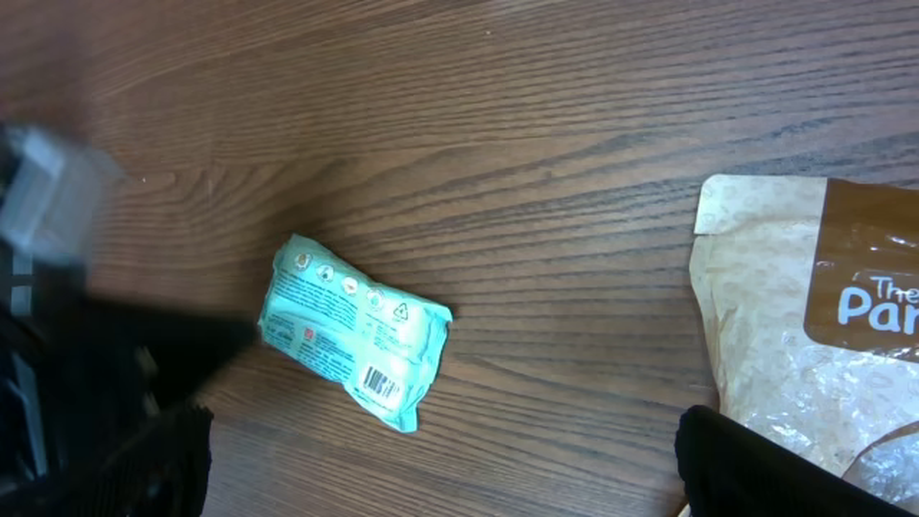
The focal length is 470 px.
left or right: which way does the brown pouch near x=806, y=260 go to reach the mint-green packet near x=362, y=331?
=> left
hey, quick one: if someone slid the brown pouch near x=806, y=260 over to the mint-green packet near x=362, y=331, would it be getting closer to the camera or farther from it?
=> farther
